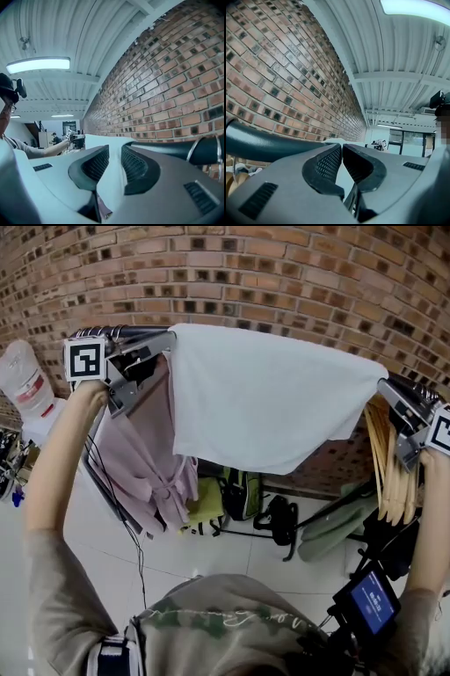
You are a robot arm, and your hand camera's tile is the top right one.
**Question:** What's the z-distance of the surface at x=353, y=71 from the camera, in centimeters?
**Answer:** Approximately 139.7 centimeters.

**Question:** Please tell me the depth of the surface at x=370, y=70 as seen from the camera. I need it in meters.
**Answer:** Roughly 1.217 meters.

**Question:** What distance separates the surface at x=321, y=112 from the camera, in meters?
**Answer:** Estimated at 0.633 meters.

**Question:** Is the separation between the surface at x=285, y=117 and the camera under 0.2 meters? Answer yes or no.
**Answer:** no

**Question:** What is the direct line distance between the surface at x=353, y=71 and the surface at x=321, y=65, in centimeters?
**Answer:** Around 110.8 centimeters.

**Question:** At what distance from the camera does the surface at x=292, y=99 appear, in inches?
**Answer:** About 15.6 inches.

